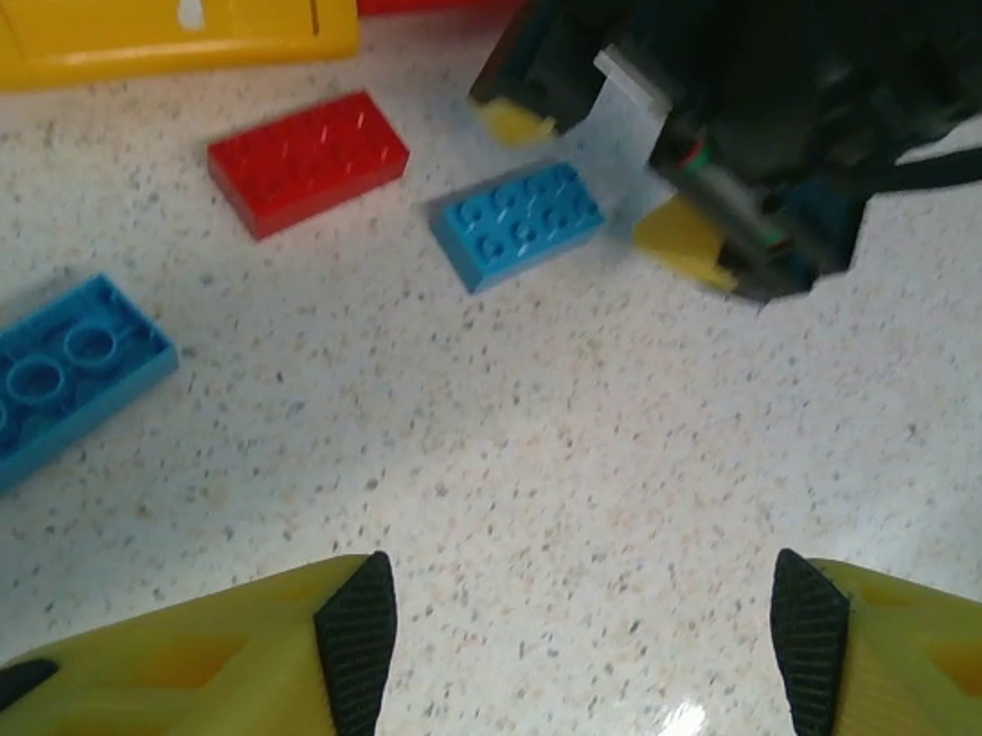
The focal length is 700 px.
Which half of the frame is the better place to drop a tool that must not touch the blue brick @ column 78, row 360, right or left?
right
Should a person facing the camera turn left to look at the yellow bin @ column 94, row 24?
no
